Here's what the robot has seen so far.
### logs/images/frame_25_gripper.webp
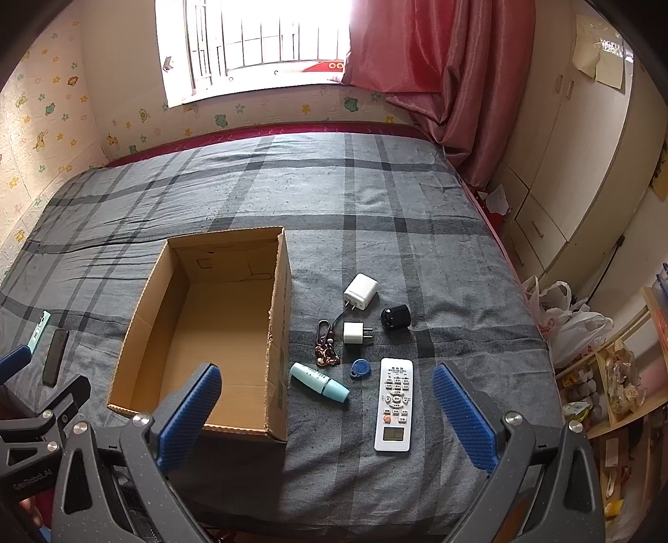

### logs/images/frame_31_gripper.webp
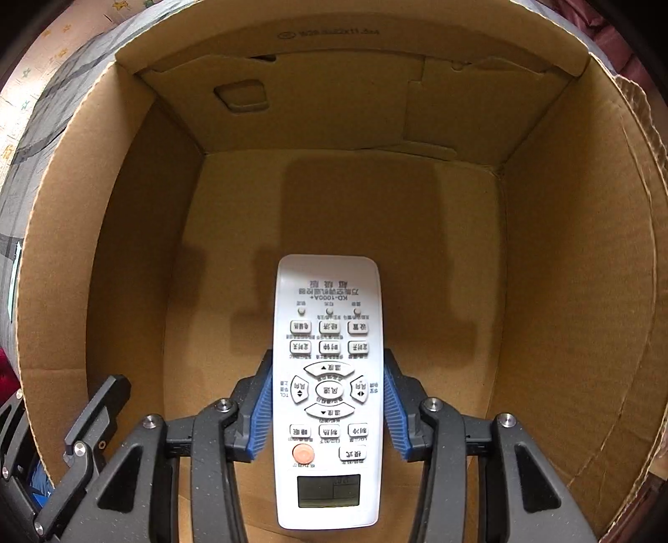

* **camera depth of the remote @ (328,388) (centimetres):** 9.9
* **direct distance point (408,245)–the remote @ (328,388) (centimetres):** 8.4
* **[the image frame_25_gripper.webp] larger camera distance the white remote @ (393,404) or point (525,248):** point (525,248)
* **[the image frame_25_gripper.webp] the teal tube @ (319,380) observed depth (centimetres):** 33.7
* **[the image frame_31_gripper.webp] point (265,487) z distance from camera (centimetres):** 13.5
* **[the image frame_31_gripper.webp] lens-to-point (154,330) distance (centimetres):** 13.7
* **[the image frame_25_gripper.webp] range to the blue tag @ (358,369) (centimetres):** 36.2
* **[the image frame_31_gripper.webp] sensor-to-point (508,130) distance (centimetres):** 8.8
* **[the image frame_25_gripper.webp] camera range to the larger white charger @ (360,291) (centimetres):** 42.9
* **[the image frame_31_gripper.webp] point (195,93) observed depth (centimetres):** 9.0
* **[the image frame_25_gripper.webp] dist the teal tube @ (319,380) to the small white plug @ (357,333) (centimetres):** 9.3
